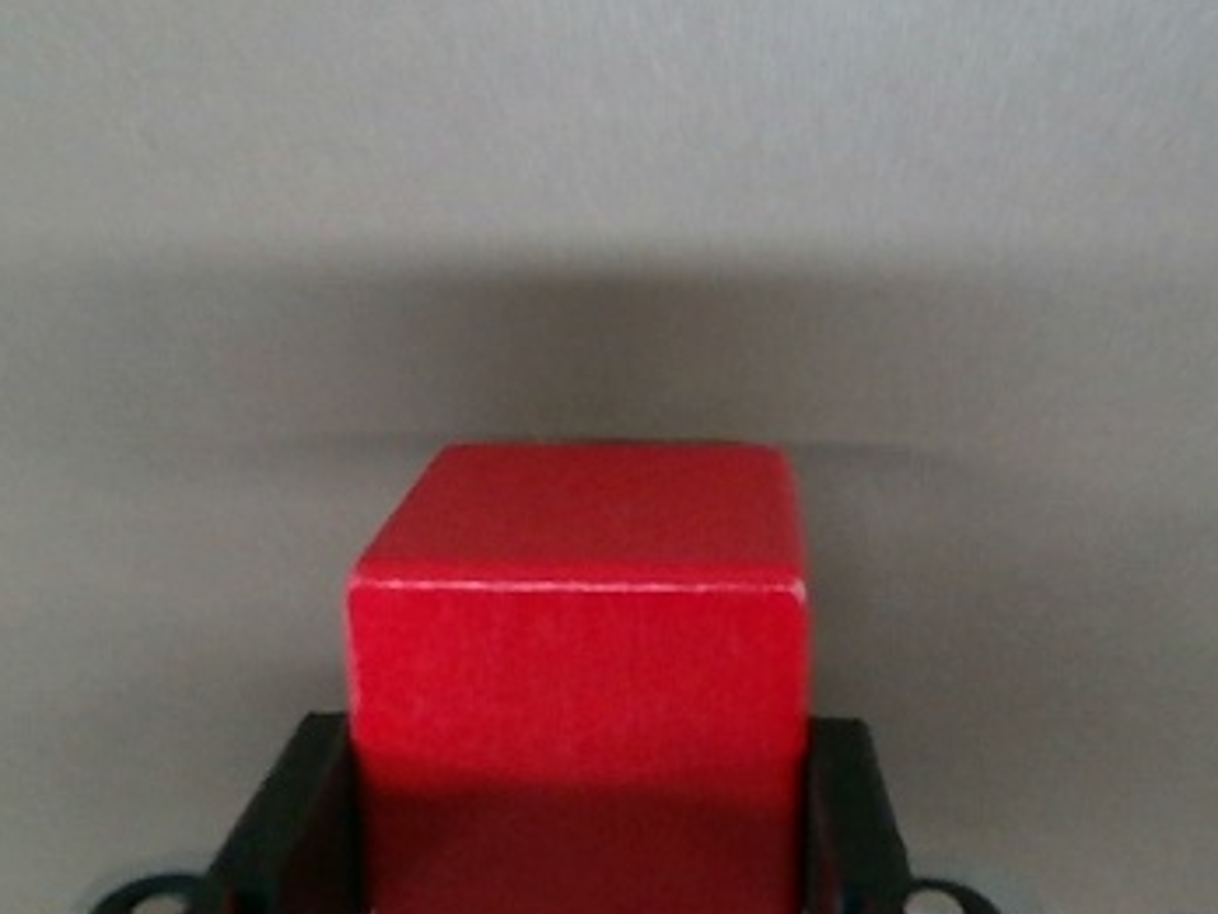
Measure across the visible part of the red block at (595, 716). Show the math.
Real size ~ 4.9 cm
Edge pixels: (351, 716), (806, 716)
Apparent size = 806 - 351 = 455 px
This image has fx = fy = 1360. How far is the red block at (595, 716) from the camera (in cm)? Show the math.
Distance = focal length * real size / apparent size = 1360 * 4.9 / 455 = 14.6 cm
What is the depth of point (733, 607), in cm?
14.5
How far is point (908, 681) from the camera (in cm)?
20.4
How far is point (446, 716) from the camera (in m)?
0.15
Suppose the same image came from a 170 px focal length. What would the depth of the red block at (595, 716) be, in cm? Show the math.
Distance = focal length * real size / apparent size = 170 * 4.9 / 455 = 1.8 cm
